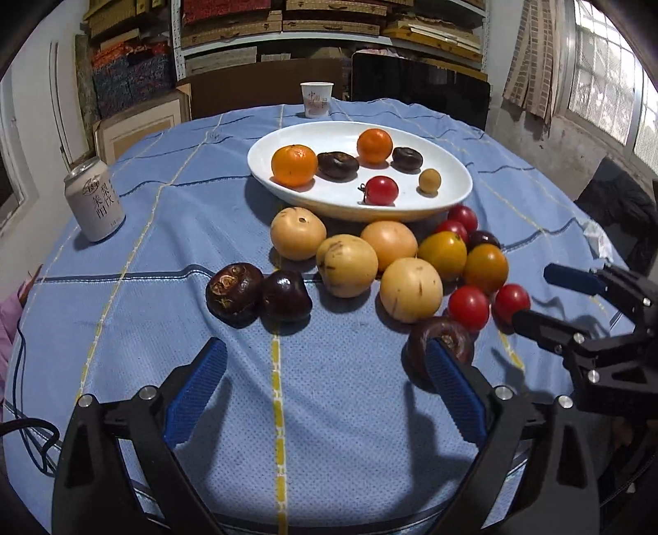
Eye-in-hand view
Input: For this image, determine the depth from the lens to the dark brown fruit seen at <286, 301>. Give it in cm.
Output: 14.3 cm
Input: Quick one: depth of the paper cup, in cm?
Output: 44.3 cm
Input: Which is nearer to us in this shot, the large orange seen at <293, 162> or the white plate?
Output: the large orange
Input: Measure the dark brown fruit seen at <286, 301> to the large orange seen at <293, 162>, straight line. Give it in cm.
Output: 14.6 cm
